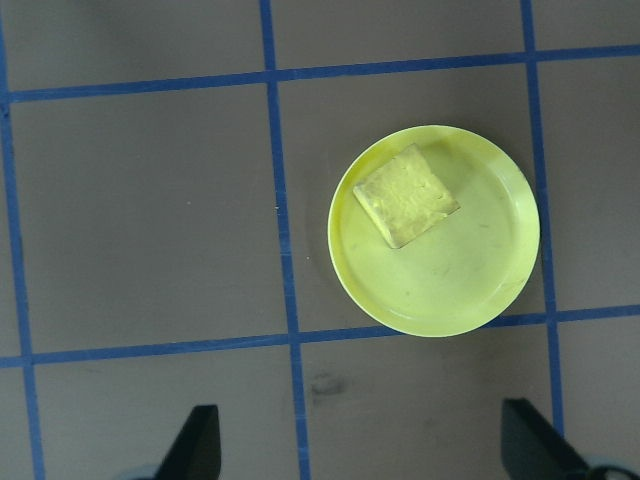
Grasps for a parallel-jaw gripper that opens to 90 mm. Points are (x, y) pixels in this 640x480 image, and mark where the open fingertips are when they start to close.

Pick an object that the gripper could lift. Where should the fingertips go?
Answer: [[358, 226], [439, 170]]

